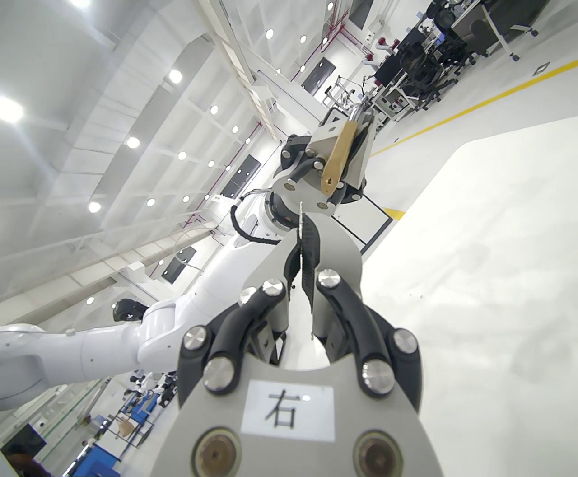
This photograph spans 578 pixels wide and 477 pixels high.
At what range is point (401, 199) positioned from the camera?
2422 millimetres

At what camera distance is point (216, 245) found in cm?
673.9

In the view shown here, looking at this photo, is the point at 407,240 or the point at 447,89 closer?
the point at 407,240

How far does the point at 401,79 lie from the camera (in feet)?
14.077

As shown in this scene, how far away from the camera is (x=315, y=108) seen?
528.4cm

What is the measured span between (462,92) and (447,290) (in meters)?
3.871

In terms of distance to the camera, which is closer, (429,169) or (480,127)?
(480,127)

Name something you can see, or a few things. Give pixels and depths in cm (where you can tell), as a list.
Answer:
- key (300, 217)
- lock (336, 158): 14.3 cm

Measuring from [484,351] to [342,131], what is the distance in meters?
0.260

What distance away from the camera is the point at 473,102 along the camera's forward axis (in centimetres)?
235.4

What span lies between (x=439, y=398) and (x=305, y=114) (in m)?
5.898

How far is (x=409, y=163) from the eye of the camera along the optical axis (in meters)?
2.911

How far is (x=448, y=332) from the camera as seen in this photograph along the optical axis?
9.90 inches

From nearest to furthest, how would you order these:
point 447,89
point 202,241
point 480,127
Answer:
point 480,127, point 447,89, point 202,241

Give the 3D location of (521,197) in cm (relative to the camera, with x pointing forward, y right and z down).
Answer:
(27.2, 31.3, -3.6)

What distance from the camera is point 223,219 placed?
6.703 meters

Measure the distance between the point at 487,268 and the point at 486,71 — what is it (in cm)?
376.5

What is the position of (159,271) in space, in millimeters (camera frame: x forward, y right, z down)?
(6297, -3962, 1410)
